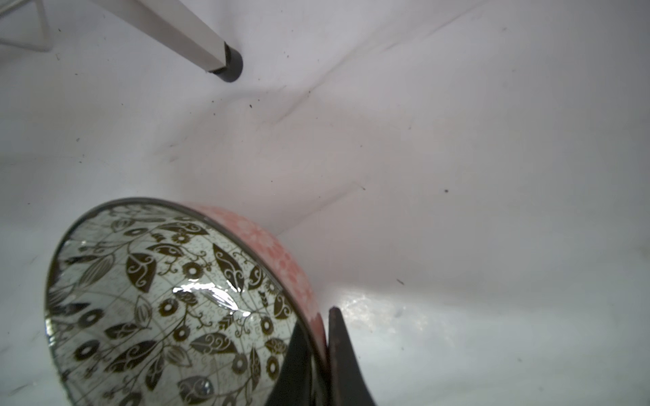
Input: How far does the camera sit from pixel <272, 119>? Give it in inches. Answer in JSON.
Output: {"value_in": 4.6}
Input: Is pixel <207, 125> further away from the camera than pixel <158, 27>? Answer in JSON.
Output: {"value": true}
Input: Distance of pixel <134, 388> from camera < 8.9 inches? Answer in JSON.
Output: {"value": true}
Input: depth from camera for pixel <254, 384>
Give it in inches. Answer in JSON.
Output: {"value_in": 4.6}
